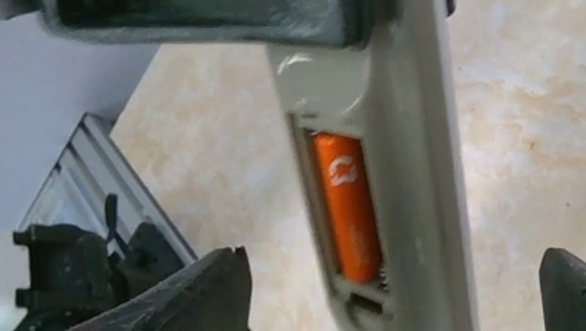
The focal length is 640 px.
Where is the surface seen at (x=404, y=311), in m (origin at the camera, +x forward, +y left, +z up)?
(0.159, -0.028, -0.037)

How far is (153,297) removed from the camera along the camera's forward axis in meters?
0.114

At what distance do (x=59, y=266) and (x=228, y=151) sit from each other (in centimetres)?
17.7

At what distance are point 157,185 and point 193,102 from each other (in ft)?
0.294

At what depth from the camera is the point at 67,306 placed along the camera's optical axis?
476mm

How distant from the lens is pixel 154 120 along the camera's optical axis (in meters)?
0.702

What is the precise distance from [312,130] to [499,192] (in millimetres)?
278

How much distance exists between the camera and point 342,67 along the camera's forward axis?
0.453ft

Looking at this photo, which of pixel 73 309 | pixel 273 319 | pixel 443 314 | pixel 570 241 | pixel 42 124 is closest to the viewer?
pixel 443 314

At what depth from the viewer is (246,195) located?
1.873 feet

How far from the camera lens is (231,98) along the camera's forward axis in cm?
62.1

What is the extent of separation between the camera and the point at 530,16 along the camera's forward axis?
41.7 centimetres

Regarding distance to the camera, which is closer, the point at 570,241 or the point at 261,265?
the point at 570,241

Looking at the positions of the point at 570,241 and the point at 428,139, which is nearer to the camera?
the point at 428,139

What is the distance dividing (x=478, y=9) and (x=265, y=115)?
21.6cm

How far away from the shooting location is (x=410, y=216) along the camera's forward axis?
0.477ft

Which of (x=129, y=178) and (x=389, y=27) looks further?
(x=129, y=178)

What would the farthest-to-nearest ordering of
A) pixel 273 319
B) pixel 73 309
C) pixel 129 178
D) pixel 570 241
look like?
pixel 129 178 > pixel 273 319 > pixel 73 309 > pixel 570 241

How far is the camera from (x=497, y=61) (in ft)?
1.401

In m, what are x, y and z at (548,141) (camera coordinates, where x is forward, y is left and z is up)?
(0.385, -0.161, 0.016)

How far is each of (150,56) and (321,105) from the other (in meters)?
0.642

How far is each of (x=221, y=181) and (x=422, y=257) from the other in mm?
462

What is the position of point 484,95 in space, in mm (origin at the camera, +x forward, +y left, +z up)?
(428, -132, 49)
